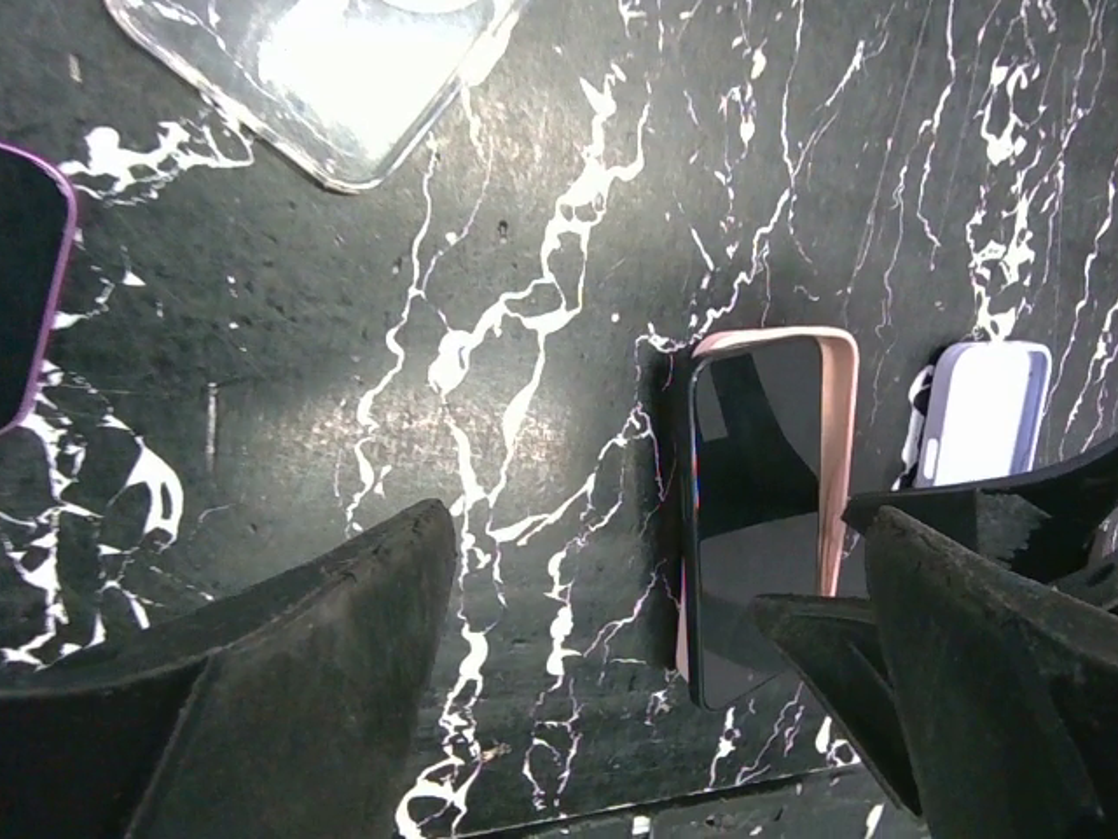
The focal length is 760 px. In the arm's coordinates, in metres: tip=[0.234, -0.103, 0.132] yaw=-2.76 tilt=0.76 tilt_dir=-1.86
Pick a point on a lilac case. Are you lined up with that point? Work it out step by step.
Lilac case: pixel (42, 165)
Where the gripper would land if lowered straight down: (480, 388)
Offset right in the image: about -0.100 m
Offset up in the image: about 0.068 m
Image right, in the arm's axes = (cos(yaw), sin(yaw)) = (cos(-2.76), sin(-2.76)) = (-0.928, -0.372)
Image up, in the arm's axes = (-sin(yaw), cos(yaw)) = (0.372, -0.928)
Move = offset right * image right + offset up * image up = -0.100 * (-0.928, -0.372) + 0.068 * (0.372, -0.928) = (0.118, -0.026) m
Goal = tip + move = (0.234, -0.103) + (0.118, -0.026) = (0.352, -0.129) m
Length of the move = sqrt(0.118^2 + (-0.026)^2) = 0.121 m
Lined up (within 0.02 m)? 0.121 >= 0.02, so no
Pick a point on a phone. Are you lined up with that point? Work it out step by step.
Phone: pixel (6, 193)
Where the gripper would land if lowered straight down: (480, 388)
Offset right in the image: about -0.108 m
Offset up in the image: about 0.062 m
Image right, in the arm's axes = (cos(yaw), sin(yaw)) = (cos(-2.76), sin(-2.76)) = (-0.928, -0.372)
Image up, in the arm's axes = (-sin(yaw), cos(yaw)) = (0.372, -0.928)
Move = offset right * image right + offset up * image up = -0.108 * (-0.928, -0.372) + 0.062 * (0.372, -0.928) = (0.123, -0.017) m
Goal = tip + move = (0.234, -0.103) + (0.123, -0.017) = (0.357, -0.120) m
Length of the move = sqrt(0.123^2 + (-0.017)^2) = 0.124 m
Lined up (within 0.02 m)? 0.124 >= 0.02, so no
